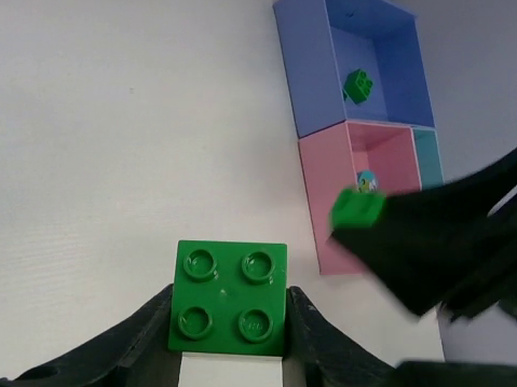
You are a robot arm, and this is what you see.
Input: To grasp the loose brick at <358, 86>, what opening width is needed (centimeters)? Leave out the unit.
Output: 3.8
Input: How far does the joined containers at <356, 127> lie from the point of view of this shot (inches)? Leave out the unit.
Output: 18.9
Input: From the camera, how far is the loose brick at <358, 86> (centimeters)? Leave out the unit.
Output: 56.7
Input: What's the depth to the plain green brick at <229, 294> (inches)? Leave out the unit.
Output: 4.6
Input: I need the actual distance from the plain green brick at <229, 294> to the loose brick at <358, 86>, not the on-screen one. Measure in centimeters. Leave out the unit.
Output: 53.0
